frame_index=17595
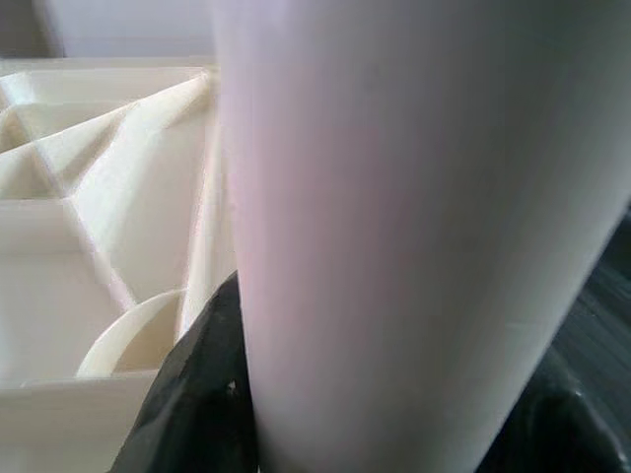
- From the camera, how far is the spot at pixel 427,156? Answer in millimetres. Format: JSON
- {"estimate_mm": 43}
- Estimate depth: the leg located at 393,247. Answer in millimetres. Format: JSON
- {"estimate_mm": 48}
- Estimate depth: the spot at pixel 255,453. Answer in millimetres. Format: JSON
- {"estimate_mm": 62}
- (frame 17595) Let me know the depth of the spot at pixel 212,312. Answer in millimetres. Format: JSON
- {"estimate_mm": 68}
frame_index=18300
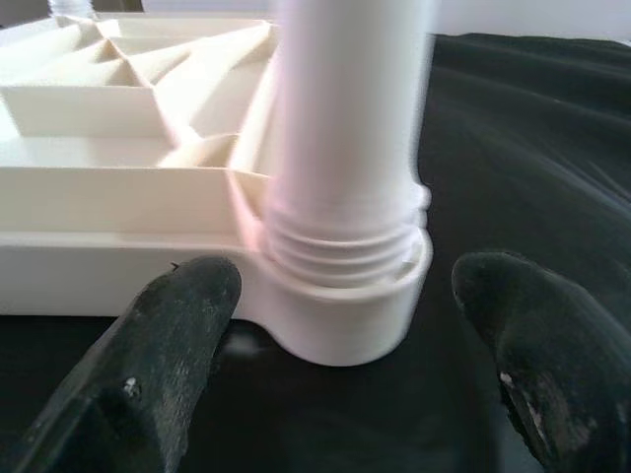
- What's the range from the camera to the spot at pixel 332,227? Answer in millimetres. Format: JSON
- {"estimate_mm": 98}
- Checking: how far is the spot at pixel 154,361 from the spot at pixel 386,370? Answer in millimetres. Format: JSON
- {"estimate_mm": 87}
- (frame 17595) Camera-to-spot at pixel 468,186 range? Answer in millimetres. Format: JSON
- {"estimate_mm": 45}
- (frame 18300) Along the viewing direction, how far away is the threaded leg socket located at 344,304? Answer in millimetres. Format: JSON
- {"estimate_mm": 108}
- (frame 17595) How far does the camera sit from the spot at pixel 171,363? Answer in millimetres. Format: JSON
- {"estimate_mm": 61}
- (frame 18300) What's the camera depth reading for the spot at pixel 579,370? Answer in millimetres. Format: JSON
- {"estimate_mm": 60}
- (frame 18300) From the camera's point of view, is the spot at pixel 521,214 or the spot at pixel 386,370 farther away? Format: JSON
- {"estimate": "spot at pixel 521,214"}
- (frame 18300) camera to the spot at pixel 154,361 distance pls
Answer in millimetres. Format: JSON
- {"estimate_mm": 61}
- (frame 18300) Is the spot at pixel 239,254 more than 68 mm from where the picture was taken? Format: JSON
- {"estimate": true}
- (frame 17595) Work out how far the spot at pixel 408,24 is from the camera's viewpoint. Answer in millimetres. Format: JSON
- {"estimate_mm": 38}
